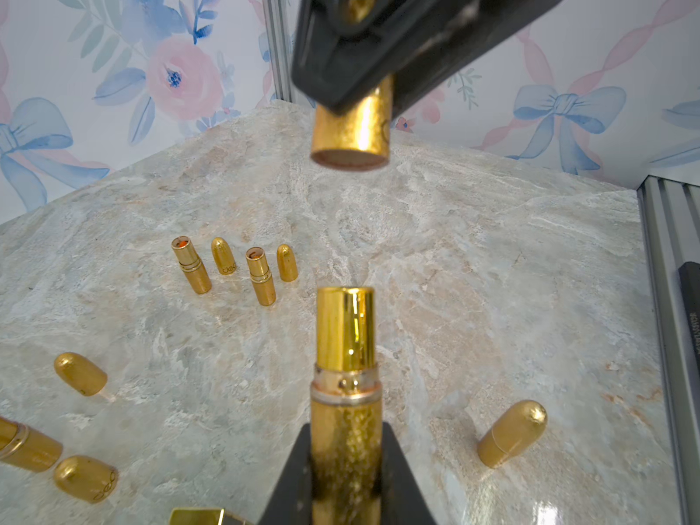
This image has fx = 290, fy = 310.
which nearer pixel (619,223) vs the lipstick tube at (345,358): the lipstick tube at (345,358)
pixel (523,99) or the cap at (350,129) nearer camera: the cap at (350,129)
pixel (17,505) depth: 186 mm
measured depth of pixel (35,114): 387 mm
pixel (547,176) observed depth: 469 mm
pixel (24,223) vs pixel (85,330) closest: pixel (85,330)
